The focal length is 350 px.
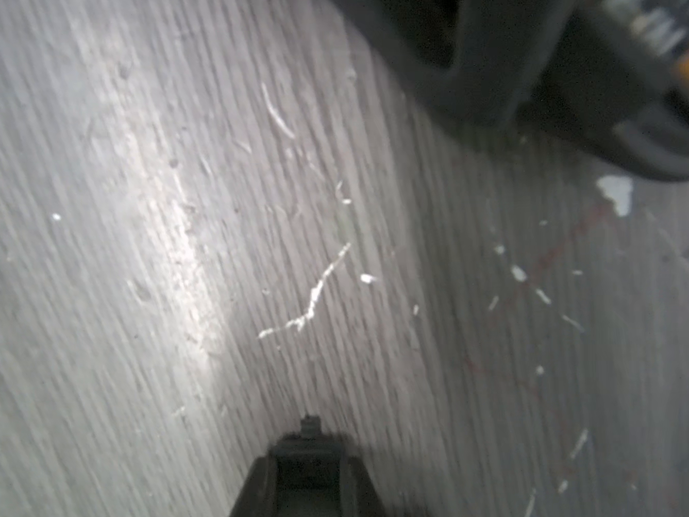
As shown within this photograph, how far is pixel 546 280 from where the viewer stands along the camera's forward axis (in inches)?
3.65

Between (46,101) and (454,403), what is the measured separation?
0.398 ft

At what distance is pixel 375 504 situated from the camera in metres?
0.072

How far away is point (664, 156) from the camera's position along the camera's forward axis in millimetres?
68

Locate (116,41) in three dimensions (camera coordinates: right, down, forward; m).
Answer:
(-0.050, -0.044, 0.073)

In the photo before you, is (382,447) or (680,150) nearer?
(680,150)

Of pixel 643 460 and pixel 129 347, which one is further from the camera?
pixel 643 460

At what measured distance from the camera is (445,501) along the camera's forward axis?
3.98 inches

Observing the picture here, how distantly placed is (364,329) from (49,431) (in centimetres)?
9.0

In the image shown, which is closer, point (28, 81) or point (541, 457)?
point (28, 81)

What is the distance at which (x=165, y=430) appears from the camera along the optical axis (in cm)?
8.9

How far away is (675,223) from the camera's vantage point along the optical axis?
0.094m

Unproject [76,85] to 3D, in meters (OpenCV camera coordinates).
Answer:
(-0.060, -0.036, 0.073)

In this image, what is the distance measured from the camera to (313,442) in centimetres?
9.1

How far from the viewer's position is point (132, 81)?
7.4 cm

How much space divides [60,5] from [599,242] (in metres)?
0.134

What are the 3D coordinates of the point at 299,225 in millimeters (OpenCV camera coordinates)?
(-12, -7, 83)

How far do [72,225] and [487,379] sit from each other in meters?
0.112

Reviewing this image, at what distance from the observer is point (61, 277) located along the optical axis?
8.0 centimetres

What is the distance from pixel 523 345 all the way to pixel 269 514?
73mm

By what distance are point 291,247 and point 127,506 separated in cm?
8.6
